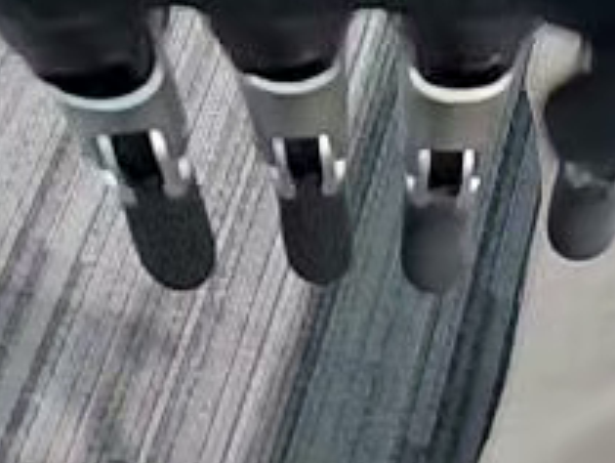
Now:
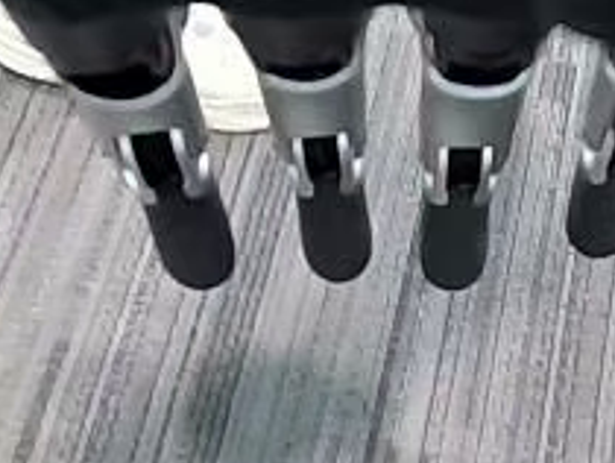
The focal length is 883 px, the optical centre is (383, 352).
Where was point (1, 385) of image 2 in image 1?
out of view
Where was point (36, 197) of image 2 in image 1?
out of view
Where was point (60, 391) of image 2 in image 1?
out of view
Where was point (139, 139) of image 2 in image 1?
on the gripper
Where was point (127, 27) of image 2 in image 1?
on the gripper
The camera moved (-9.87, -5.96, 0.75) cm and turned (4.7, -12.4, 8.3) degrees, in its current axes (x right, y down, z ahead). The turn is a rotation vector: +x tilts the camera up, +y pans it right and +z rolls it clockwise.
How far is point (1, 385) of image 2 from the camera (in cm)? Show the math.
In image 1: out of view, so can't triangulate
Depth by eye ≈ 58.6 cm
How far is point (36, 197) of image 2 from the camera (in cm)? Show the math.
In image 1: out of view, so can't triangulate
Depth by eye ≈ 62.8 cm
